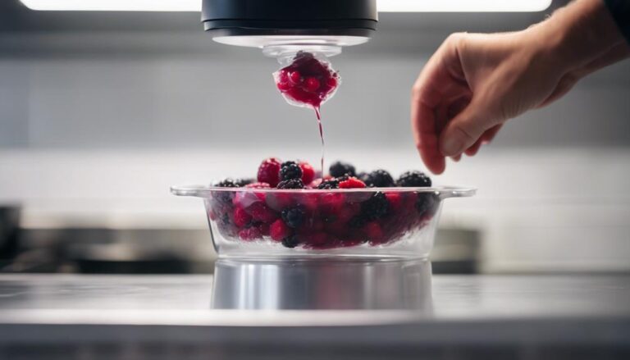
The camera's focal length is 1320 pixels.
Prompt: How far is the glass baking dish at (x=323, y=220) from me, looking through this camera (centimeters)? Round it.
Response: Roughly 85 cm.

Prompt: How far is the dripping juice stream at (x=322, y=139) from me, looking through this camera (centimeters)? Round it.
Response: Roughly 90 cm.

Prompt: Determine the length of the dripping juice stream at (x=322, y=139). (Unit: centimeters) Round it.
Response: Roughly 5 cm.

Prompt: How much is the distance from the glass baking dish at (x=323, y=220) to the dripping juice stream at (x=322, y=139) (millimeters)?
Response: Roughly 75 mm.

